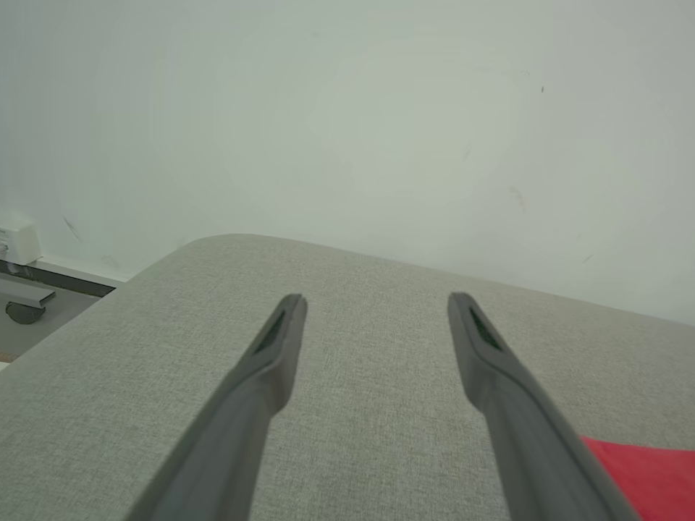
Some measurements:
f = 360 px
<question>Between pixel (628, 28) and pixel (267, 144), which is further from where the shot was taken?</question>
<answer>pixel (267, 144)</answer>
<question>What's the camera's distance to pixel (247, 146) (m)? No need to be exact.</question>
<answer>~0.65 m</answer>
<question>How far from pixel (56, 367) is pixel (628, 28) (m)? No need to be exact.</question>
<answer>~0.74 m</answer>
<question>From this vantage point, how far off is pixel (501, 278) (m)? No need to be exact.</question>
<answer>~0.66 m</answer>
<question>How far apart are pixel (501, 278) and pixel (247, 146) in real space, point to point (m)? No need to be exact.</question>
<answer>~0.53 m</answer>
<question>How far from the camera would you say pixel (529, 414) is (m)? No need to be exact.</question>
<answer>~0.06 m</answer>
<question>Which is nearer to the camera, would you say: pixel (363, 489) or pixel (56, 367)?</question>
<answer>pixel (363, 489)</answer>
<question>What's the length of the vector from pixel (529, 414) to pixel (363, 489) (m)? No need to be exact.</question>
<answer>~0.17 m</answer>
